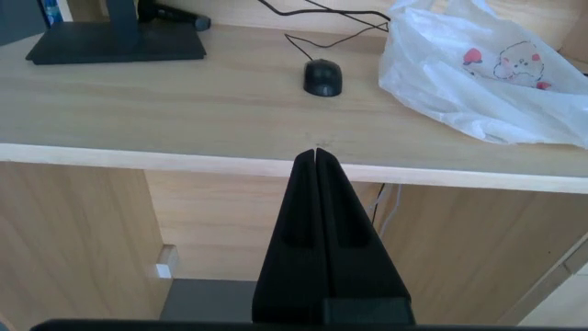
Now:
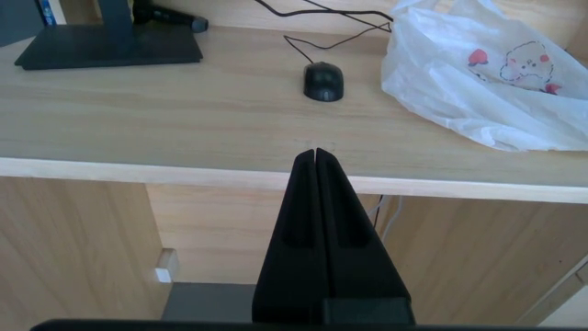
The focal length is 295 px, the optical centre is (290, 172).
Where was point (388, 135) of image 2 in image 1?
[384, 128]
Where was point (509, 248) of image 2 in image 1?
[502, 241]
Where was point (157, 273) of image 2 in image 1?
[158, 269]
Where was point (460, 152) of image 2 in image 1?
[453, 144]
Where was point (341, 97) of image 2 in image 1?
[339, 92]
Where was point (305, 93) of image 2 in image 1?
[305, 88]
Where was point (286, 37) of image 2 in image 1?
[287, 35]
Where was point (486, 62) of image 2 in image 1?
[480, 61]
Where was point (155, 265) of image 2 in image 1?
[156, 261]
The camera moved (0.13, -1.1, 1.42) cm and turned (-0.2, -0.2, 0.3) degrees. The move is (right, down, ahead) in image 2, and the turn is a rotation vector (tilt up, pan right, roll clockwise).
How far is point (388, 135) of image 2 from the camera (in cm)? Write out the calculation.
Same point in image 1: (384, 128)
Lens distortion: small
Corrected for the turn = (384, 128) rotated by (0.2, 0.2, -0.3) degrees = (385, 126)
Shift in y = 126 - 135 = -9 px, too small to triangulate
Depth ~ 30.2 cm
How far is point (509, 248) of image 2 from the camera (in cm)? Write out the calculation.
Same point in image 1: (502, 241)
Lens distortion: small
Corrected for the turn = (502, 241) rotated by (0.2, 0.2, -0.3) degrees = (504, 239)
Shift in y = 239 - 248 = -9 px, too small to triangulate
Depth ~ 45.6 cm
